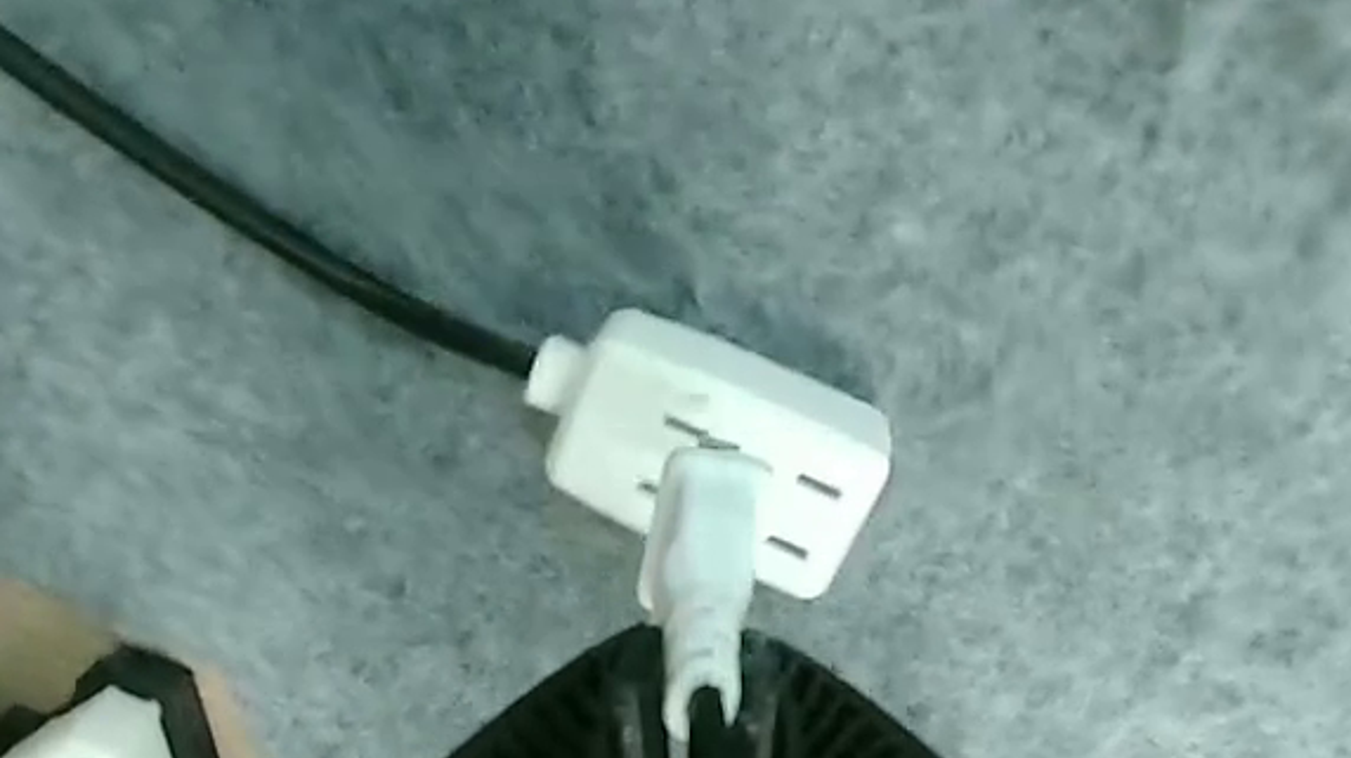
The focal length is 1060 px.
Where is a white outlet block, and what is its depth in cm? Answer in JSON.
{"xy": [792, 454], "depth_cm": 15.9}
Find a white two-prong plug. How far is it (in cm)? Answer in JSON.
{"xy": [705, 544], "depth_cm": 13.0}
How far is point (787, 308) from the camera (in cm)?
17.1
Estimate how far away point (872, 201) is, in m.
0.164
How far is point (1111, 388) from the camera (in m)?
0.176
